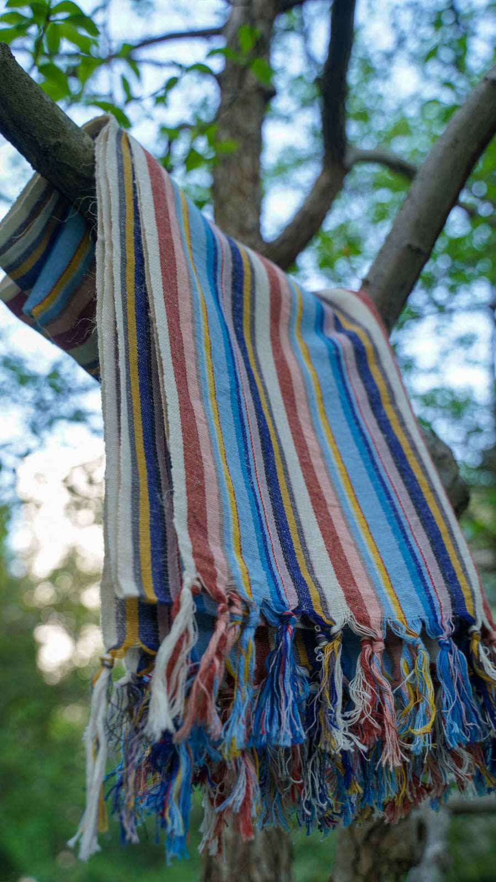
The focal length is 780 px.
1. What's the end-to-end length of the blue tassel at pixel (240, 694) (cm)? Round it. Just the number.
9
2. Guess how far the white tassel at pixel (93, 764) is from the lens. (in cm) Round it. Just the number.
47
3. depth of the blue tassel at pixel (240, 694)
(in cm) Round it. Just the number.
50
